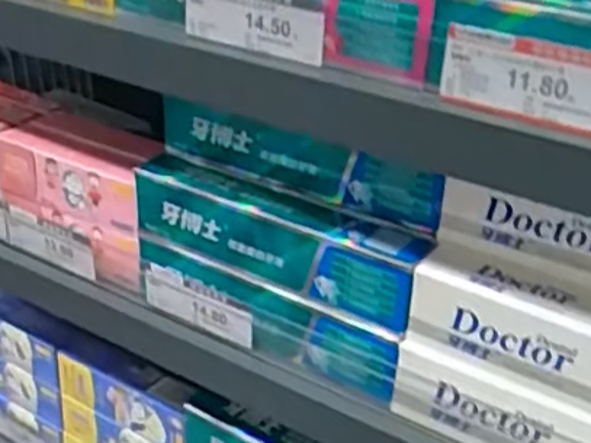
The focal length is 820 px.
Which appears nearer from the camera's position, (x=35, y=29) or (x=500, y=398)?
(x=500, y=398)

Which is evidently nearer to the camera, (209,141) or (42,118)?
(209,141)

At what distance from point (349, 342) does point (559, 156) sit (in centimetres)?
19.8

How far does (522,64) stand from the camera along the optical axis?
41.8cm

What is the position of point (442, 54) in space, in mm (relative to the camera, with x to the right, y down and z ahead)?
(80, -91, 448)

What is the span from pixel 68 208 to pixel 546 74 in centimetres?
40.3

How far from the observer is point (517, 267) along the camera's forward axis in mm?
518

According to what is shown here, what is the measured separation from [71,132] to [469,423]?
0.399 m

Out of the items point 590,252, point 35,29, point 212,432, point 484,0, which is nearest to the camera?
point 484,0

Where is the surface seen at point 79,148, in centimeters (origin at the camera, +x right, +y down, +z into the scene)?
(-17.4, -5.8, 66.6)

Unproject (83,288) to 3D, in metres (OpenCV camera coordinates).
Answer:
(-0.171, 0.054, 0.667)

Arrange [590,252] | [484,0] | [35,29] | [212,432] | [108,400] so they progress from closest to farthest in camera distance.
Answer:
[484,0], [590,252], [35,29], [212,432], [108,400]

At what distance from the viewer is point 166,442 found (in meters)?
0.714

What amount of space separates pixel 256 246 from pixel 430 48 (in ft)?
0.635

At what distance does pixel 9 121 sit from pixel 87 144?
0.311 ft

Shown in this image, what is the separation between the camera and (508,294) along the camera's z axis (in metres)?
0.484

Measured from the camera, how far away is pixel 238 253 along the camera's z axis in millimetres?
584

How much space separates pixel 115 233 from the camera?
2.130ft

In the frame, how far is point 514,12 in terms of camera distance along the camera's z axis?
0.417m

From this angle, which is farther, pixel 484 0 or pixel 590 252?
pixel 590 252

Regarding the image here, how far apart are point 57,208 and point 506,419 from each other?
386mm

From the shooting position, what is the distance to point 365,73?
1.539ft

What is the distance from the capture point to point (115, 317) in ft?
2.121
